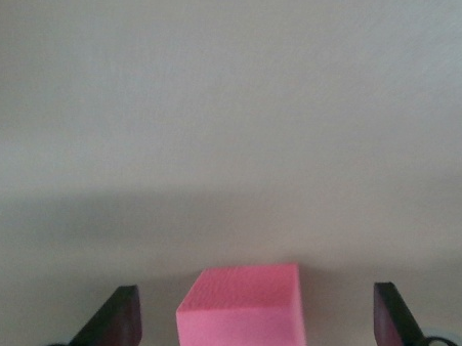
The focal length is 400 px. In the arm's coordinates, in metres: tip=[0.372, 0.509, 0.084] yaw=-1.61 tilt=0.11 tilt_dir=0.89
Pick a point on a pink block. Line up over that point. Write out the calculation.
Pink block: pixel (240, 314)
Going straight down, the gripper lands at: (279, 230)
Offset right in the image ≈ -0.013 m
Offset up in the image ≈ -0.024 m
Image right, in the arm's axes = (cos(yaw), sin(yaw)) = (cos(-1.61), sin(-1.61)) = (-0.039, -0.999)
Image up, in the arm's axes = (-sin(yaw), cos(yaw)) = (0.999, -0.039)
Move = offset right × image right + offset up × image up = -0.013 × (-0.039, -0.999) + (-0.024) × (0.999, -0.039) = (-0.023, 0.014) m
Target = tip + move = (0.372, 0.509) + (-0.023, 0.014) = (0.349, 0.523) m
Length of the move = √((-0.023)² + 0.014²) = 0.027 m
Lined up before the move (within 0.02 m)? 0.027 ≥ 0.02, so no
